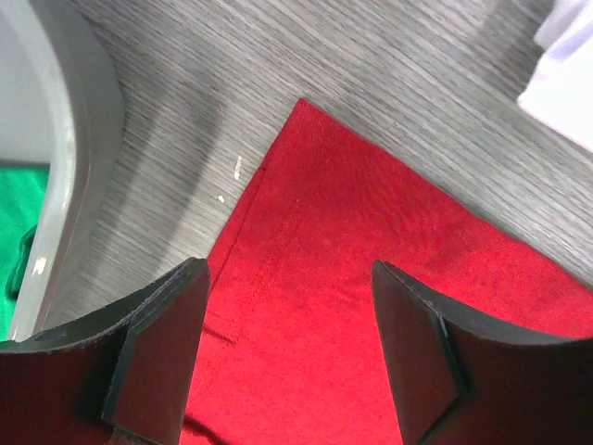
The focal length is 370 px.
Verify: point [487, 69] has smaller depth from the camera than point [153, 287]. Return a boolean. False
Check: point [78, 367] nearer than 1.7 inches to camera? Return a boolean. False
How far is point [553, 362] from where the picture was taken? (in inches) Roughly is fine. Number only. 2
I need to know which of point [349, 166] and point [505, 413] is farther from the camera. point [349, 166]
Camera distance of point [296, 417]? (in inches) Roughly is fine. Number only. 9
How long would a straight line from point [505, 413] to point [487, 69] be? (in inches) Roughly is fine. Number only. 5
